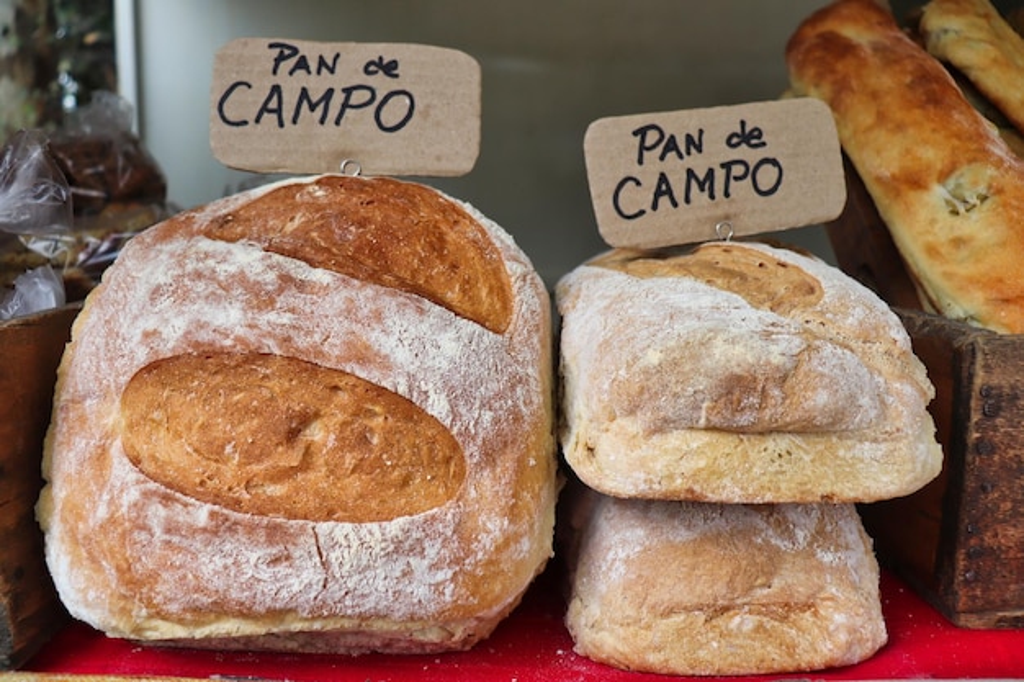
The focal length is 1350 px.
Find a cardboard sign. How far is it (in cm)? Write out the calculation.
Pixel: (344, 107)
Edge pixels: (210, 103), (478, 113)
Apparent size = sqrt((478 - 210)**2 + (113 - 103)**2) = 268 px
Actual size ~ 14.5 cm
Depth = focal length * actual size / apparent size = 1350 * 14.5 / 268 = 73.0 cm
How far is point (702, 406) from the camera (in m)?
0.590
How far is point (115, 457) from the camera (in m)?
0.610
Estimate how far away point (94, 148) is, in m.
0.859
